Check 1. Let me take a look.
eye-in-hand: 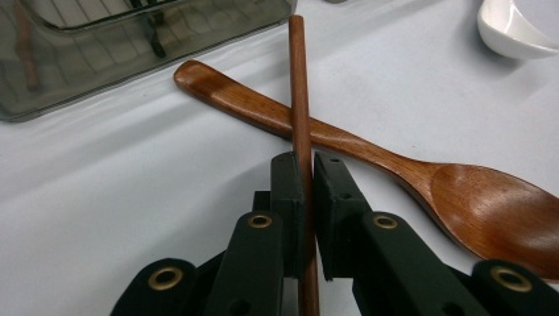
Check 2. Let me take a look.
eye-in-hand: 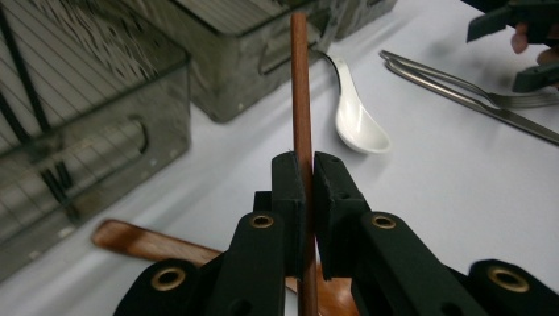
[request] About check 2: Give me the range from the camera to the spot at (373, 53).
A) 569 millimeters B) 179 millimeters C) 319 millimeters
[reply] C) 319 millimeters
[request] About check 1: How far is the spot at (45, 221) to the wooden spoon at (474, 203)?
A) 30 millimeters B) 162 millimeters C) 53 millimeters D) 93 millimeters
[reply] B) 162 millimeters
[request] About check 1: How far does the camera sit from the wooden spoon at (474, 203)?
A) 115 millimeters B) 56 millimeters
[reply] A) 115 millimeters
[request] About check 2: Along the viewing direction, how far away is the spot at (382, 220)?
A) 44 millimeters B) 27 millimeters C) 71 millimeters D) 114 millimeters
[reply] C) 71 millimeters
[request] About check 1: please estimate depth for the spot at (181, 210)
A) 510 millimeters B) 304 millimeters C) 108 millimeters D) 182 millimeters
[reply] C) 108 millimeters
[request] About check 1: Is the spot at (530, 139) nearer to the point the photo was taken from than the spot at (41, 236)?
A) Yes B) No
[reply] B) No
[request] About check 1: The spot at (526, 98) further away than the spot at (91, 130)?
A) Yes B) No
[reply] A) Yes
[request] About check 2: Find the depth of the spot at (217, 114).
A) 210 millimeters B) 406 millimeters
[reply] A) 210 millimeters
